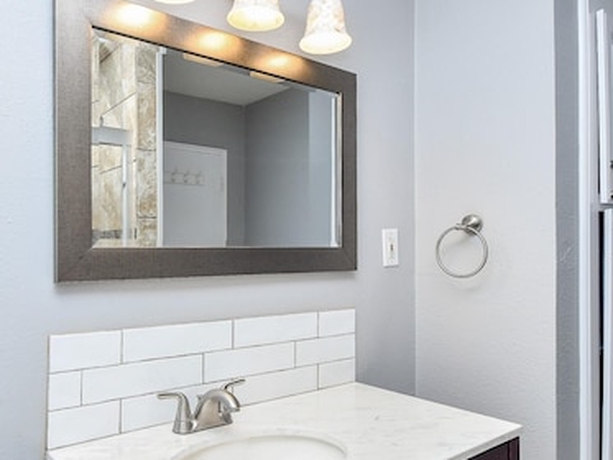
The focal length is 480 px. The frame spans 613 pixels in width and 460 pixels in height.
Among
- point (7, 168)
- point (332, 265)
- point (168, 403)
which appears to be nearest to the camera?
point (7, 168)

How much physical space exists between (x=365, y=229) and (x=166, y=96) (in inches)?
29.8

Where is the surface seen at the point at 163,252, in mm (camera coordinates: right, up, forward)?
(-328, -51, 1052)

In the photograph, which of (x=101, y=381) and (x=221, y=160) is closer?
(x=101, y=381)

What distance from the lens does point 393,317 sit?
1636 mm

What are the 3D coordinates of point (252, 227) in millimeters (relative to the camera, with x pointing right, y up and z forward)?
(-149, 6, 1259)

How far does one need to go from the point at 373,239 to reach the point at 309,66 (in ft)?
1.86

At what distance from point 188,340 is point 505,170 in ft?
3.43

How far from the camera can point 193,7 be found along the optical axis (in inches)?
45.1

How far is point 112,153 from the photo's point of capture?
98 centimetres

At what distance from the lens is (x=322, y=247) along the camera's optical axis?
141 cm

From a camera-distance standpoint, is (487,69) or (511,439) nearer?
(511,439)

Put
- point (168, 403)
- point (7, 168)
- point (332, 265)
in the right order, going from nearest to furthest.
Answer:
point (7, 168), point (168, 403), point (332, 265)

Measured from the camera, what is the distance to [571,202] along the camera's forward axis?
4.93ft

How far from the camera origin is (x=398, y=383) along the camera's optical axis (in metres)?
1.64

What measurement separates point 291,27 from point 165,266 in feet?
2.53

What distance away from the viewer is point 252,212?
1.27m

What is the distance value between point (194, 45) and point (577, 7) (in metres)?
1.13

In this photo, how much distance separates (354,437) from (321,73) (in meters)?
0.98

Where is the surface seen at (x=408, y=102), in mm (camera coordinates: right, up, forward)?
(329, 429, 1723)

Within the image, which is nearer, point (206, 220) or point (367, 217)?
point (206, 220)

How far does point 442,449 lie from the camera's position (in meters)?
0.99

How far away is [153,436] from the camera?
974 millimetres
